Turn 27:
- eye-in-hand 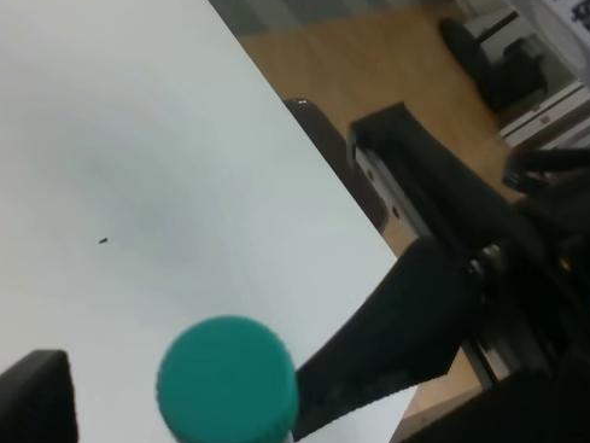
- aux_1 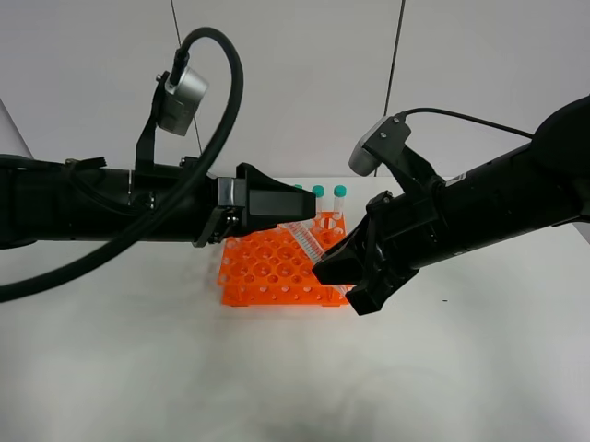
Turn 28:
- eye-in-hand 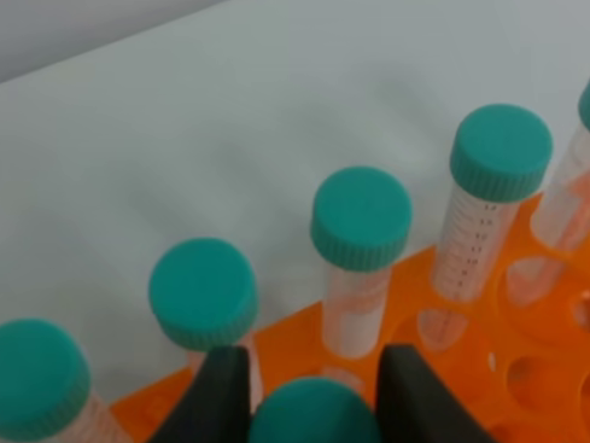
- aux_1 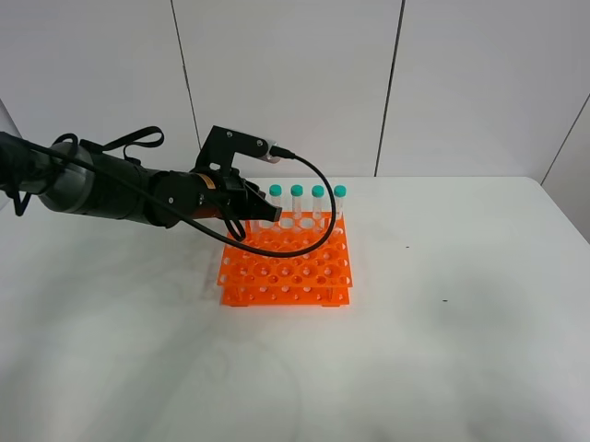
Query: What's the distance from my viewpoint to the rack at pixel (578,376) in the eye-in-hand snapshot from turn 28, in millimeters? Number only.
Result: 197
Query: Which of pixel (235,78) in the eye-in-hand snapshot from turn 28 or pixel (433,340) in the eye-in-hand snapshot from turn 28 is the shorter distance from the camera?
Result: pixel (433,340) in the eye-in-hand snapshot from turn 28
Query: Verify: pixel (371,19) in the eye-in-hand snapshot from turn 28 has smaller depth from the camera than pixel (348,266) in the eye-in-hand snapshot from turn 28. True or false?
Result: False.
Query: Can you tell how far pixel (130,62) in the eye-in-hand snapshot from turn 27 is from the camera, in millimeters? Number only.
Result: 480
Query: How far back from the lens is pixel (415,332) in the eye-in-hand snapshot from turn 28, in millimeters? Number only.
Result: 218
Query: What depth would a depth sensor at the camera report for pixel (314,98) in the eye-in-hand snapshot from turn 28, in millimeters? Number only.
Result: 304
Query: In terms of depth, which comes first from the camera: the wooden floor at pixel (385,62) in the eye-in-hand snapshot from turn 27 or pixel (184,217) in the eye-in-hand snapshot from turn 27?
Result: pixel (184,217) in the eye-in-hand snapshot from turn 27
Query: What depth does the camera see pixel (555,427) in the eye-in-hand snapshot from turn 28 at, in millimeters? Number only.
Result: 190
